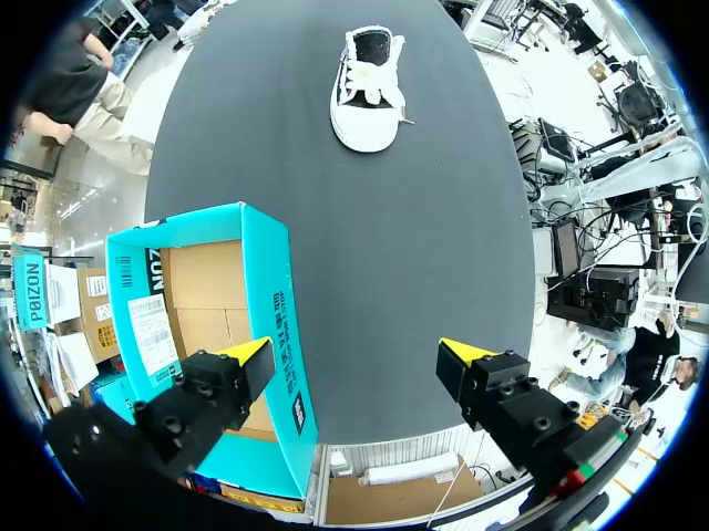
Input: Need the farther of the shoebox @ (211, 320) and the sneaker @ (370, 71) from the camera.
Output: shoebox
Input: Need the farther of the spot at (167, 344) and the spot at (246, 101) from the camera.
Output: spot at (246, 101)
Input: Need the farther of the spot at (377, 116) and the spot at (345, 363) from the camera.
Output: spot at (345, 363)
Input: Need the farther of the spot at (287, 419) and the spot at (191, 297) from the camera.
Output: spot at (191, 297)
